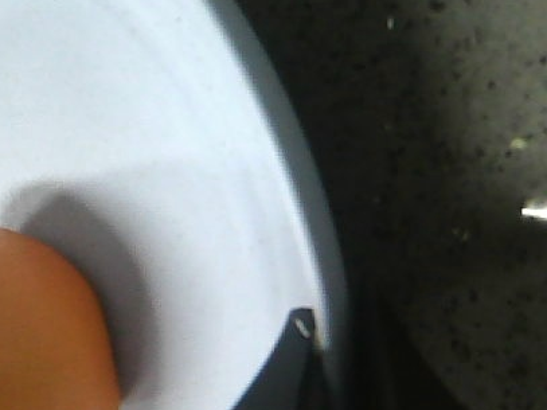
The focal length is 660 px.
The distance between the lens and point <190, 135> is 5.8 inches.
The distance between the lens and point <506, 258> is 4.6 inches.
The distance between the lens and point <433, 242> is 5.0 inches.
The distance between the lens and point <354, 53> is 5.1 inches.
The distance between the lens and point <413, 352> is 3.7 inches.
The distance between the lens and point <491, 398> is 4.9 inches.
